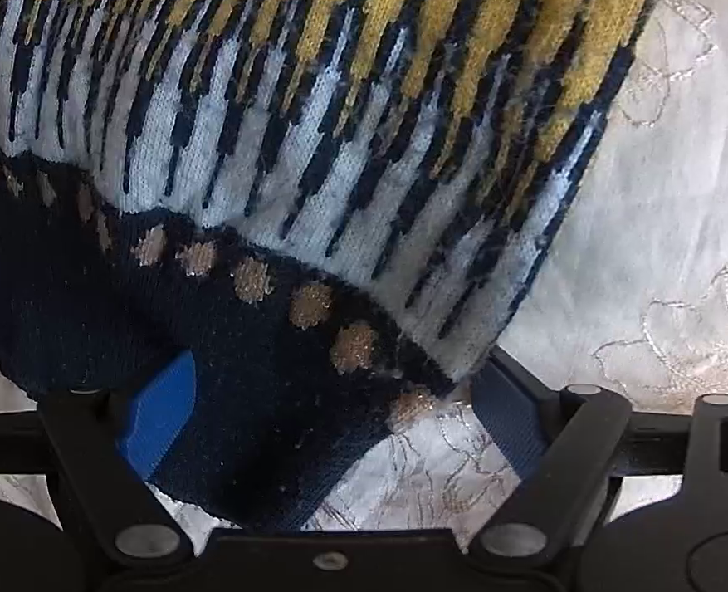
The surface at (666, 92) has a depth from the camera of 10.4 centimeters.
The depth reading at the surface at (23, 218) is 16.4 centimeters.
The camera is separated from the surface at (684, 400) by 12.0 centimeters.
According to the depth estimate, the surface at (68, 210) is 15.7 centimeters from the camera.
